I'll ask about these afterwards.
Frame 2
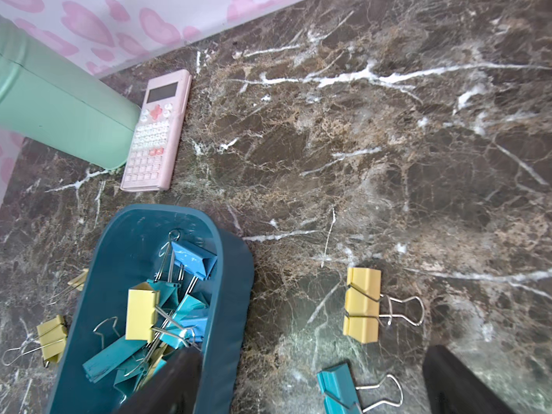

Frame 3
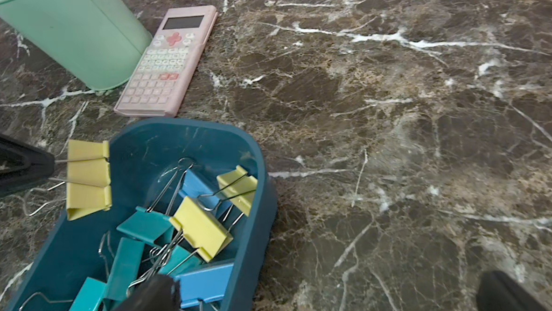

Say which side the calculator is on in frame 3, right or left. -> Left
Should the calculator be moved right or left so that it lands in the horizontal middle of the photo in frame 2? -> Right
